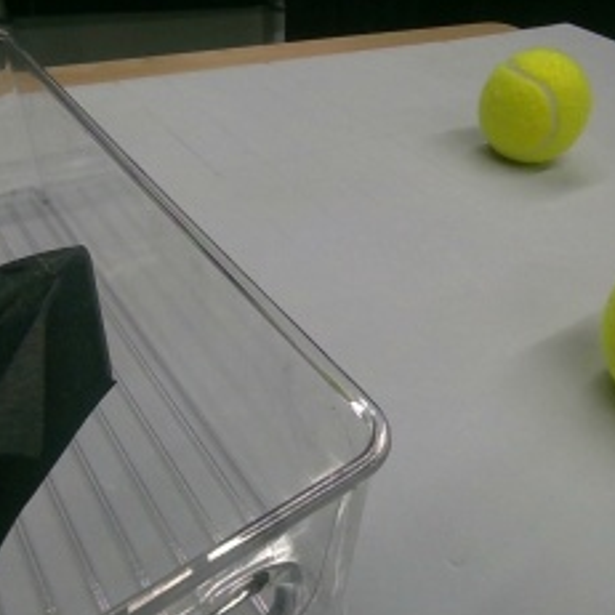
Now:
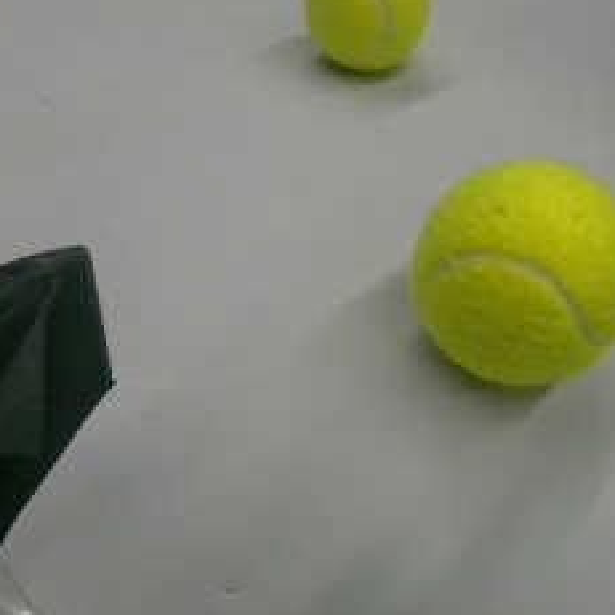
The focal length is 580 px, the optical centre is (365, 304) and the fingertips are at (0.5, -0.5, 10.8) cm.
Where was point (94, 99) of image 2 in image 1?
[301, 163]
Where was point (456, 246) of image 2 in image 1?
out of view
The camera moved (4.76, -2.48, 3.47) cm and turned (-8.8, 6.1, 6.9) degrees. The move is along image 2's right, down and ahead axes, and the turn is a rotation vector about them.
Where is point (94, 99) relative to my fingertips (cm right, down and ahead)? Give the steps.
Match in image 1: (301, 163)
Lens distortion: small
With the camera's turn undone = (301, 163) rotated by (8.8, -6.1, -6.9) degrees = (209, 74)
Shift in x = 209 - 94 = 115 px
Pixels from centre = 209 - 365 = -156 px
Depth = (focal length * move right - pixels from centre * move ahead) / shift = (580 * 4.76 - (-156) * 3.47) / 115 = (2760.8 - (-541.32)) / 115 = 3302.12 / 115 = 28.7 cm
Right of the camera = (x - centre x) * depth / focal length = (94 - 365) * 28.7 / 580 = -13.4 cm
Down from the camera = (y - centre y) * depth / focal length = (99 - 304) * 28.7 / 580 = -10.1 cm
From the fingertips = (right, down, depth) - fingertips = (-13.4, -10.1, 28.7) - (0.5, -0.5, 10.8) = (-13.9, -9.6, 17.9) cm
Between the fingers? no
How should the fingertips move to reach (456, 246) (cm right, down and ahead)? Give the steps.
Match in image 1: out of view, so can't triangulate
Estimated depth ≈ 15.4 cm
Right of the camera = (x - centre x) * depth / focal length = (456 - 365) * 15.4 / 580 = 2.4 cm
Down from the camera = (y - centre y) * depth / focal length = (246 - 304) * 15.4 / 580 = -1.5 cm
From the fingertips = (right, down, depth) - fingertips = (2.4, -1.5, 15.4) - (0.5, -0.5, 10.8) = (1.9, -1.0, 4.6) cm
Between the fingers? no
